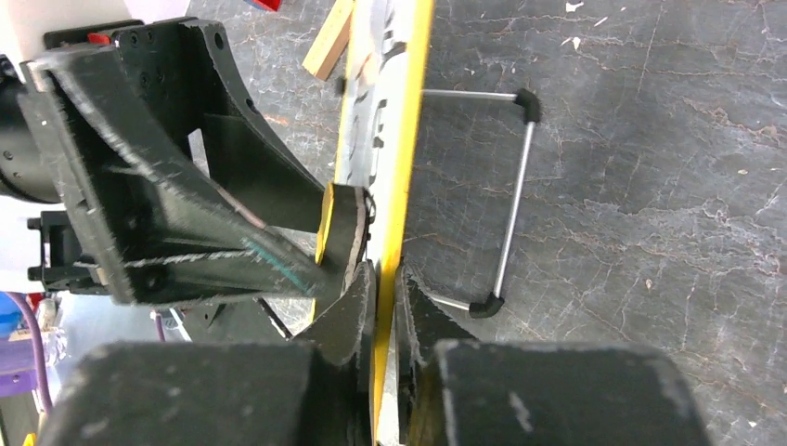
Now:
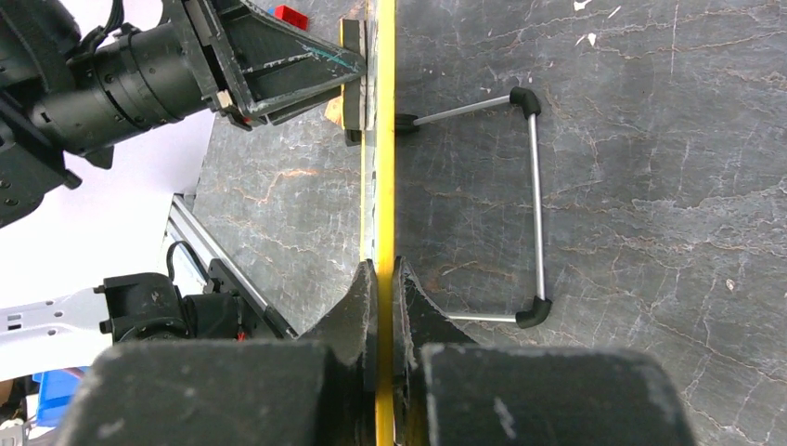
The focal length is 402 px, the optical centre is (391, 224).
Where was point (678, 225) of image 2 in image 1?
[618, 227]
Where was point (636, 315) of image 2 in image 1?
[569, 300]
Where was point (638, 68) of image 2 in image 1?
[612, 80]
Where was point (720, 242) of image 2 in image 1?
[648, 247]
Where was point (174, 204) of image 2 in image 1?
hidden
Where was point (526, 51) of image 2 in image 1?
[514, 41]
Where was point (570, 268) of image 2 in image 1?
[520, 251]
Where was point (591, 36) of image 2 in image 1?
[576, 40]
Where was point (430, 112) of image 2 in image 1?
hidden
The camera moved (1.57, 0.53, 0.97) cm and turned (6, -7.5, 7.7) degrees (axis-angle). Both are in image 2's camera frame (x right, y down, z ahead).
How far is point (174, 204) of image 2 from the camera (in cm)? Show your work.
Same point in image 1: hidden, so can't triangulate
Depth by eye ≈ 69.3 cm
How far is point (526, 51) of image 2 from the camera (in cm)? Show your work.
Same point in image 1: (514, 41)
Lens distortion: small
Without the rotation = (514, 41) rotated by (-6, 7.5, -7.7) degrees = (544, 65)
Parallax in x = 544 - 526 = 18 px
Pixels from centre = 544 - 391 = 153 px
Depth = (focal length * move right - pixels from centre * move ahead) / parallax = (402 * 1.57 - 153 * 0.97) / 18 = (631.14 - 148.41) / 18 = 482.73 / 18 = 26.8 cm
